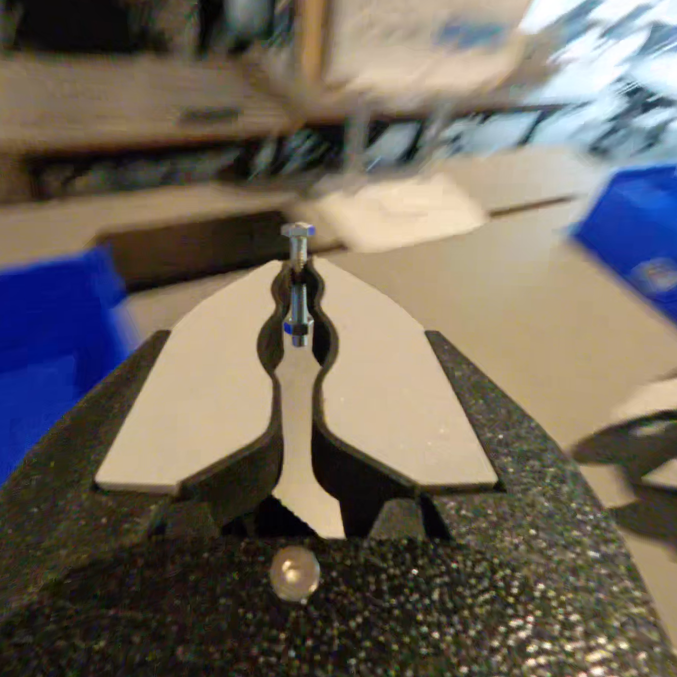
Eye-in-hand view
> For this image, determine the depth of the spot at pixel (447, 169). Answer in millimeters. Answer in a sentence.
The spot at pixel (447, 169) lies at roughly 715 millimeters from the camera.
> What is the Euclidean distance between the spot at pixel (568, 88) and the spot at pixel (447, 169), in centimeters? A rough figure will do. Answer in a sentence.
The vector from the spot at pixel (568, 88) to the spot at pixel (447, 169) has a length of 283 centimeters.
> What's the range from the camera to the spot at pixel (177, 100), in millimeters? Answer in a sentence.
The distance between the lens and the spot at pixel (177, 100) is 1607 millimeters.
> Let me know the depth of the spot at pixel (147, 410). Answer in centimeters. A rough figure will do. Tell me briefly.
The depth of the spot at pixel (147, 410) is 7 centimeters.
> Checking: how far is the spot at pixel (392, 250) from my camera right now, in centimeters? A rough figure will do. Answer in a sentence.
The estimated depth of the spot at pixel (392, 250) from the camera is 54 centimeters.
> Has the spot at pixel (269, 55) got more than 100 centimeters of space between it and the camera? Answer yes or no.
yes
